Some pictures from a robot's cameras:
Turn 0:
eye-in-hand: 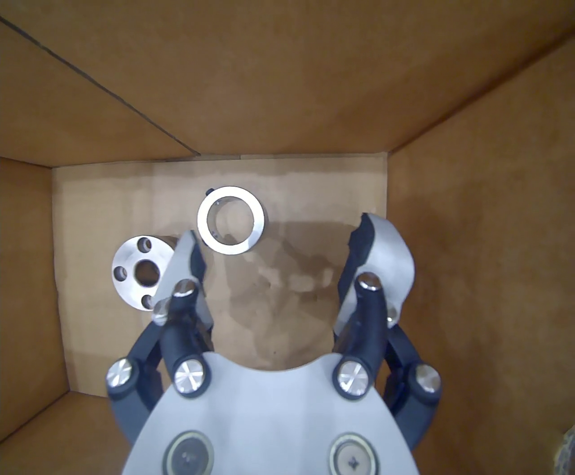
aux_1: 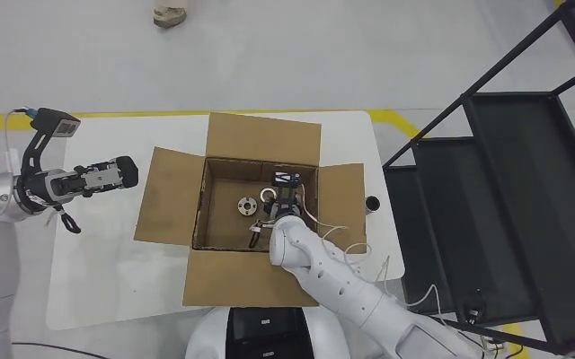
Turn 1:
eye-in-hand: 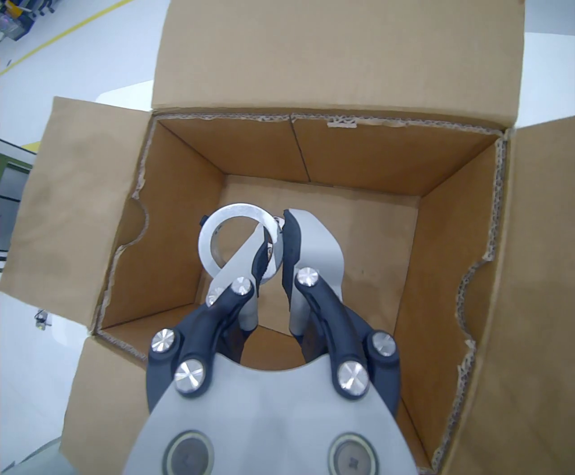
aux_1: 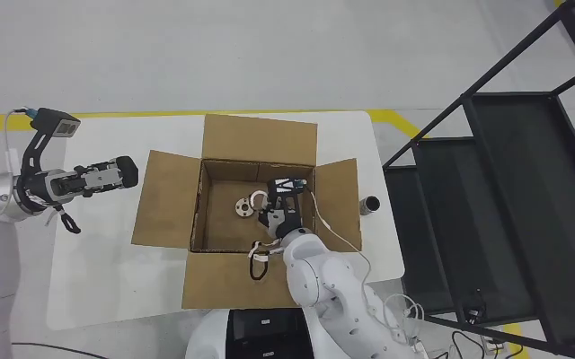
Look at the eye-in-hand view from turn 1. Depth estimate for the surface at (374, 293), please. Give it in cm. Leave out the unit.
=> 26.9
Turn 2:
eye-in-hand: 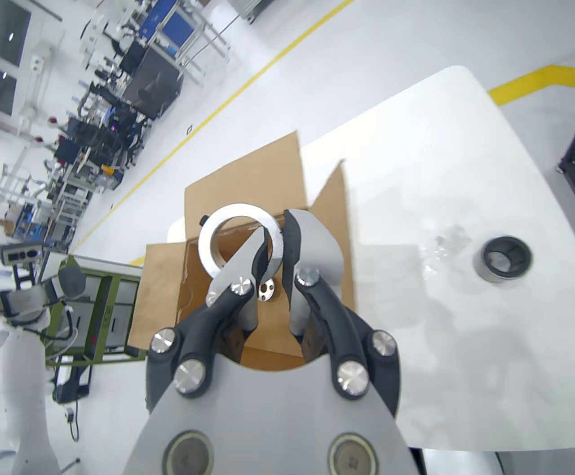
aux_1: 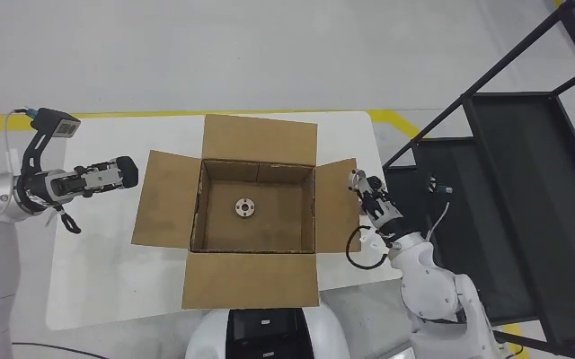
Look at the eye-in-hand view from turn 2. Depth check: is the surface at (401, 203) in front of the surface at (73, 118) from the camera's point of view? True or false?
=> true
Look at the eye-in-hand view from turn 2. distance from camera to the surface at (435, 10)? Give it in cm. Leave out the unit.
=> 108.5
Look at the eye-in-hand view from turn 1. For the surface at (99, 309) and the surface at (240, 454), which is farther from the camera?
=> surface at (99, 309)
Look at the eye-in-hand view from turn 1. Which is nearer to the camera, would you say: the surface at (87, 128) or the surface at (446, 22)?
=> surface at (446, 22)
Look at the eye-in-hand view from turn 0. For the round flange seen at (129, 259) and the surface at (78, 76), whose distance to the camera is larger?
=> round flange seen at (129, 259)
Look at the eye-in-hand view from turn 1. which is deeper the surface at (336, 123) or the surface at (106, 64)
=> surface at (106, 64)
